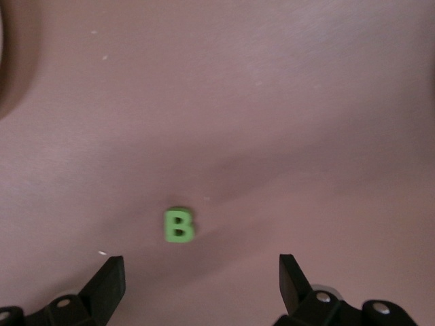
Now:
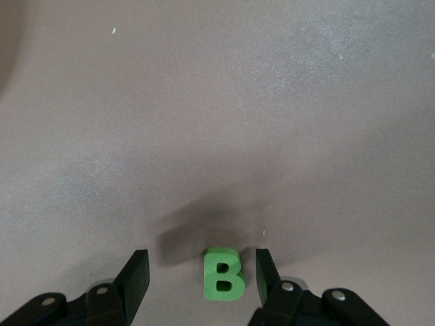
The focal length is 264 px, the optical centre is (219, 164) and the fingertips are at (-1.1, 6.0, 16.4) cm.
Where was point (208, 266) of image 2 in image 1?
[167, 219]
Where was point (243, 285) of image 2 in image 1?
[193, 232]
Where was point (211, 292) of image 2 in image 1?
[170, 236]
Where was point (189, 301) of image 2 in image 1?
[155, 243]
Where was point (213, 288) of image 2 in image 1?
[172, 234]
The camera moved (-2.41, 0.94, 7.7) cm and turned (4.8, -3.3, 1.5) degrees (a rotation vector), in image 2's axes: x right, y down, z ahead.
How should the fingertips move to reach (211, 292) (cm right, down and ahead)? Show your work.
Match in image 1: (170, 236)
Lens distortion: small
Without the rotation = (170, 236) rotated by (-4.8, 3.3, -1.5) degrees = (187, 261)
Shift in y = 261 - 292 = -31 px
Pixels from centre = 261 - 164 = 97 px
Depth = (focal length * move down - pixels from centre * move ahead) / shift = (264 * 0.94 - 97 * 7.7) / (-31) = (248.16 - 746.9) / (-31) = -498.74 / (-31) = 16.1 cm
Right of the camera = (x - centre x) * depth / focal length = (211 - 219) * 16.1 / 264 = -0.5 cm
Down from the camera = (y - centre y) * depth / focal length = (292 - 164) * 16.1 / 264 = 7.8 cm
Offset = (right, down, depth) - fingertips = (-0.5, 7.8, 16.1) - (-1.1, 6.0, 16.4) = (0.6, 1.8, -0.3) cm
Would the fingertips close on that exact spot? no
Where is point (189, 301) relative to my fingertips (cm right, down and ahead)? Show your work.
Match in image 1: (155, 243)
Lens distortion: small
Without the rotation = (155, 243) rotated by (-4.8, 3.3, -1.5) degrees = (172, 268)
Shift in y = 268 - 301 = -33 px
Pixels from centre = 268 - 164 = 104 px
Depth = (focal length * move down - pixels from centre * move ahead) / shift = (264 * 0.94 - 104 * 7.7) / (-33) = (248.16 - 800.8) / (-33) = -552.64 / (-33) = 16.7 cm
Right of the camera = (x - centre x) * depth / focal length = (189 - 219) * 16.7 / 264 = -1.9 cm
Down from the camera = (y - centre y) * depth / focal length = (301 - 164) * 16.7 / 264 = 8.7 cm
Offset = (right, down, depth) - fingertips = (-1.9, 8.7, 16.7) - (-1.1, 6.0, 16.4) = (-0.8, 2.7, 0.3) cm
Would the fingertips close on that exact spot? no
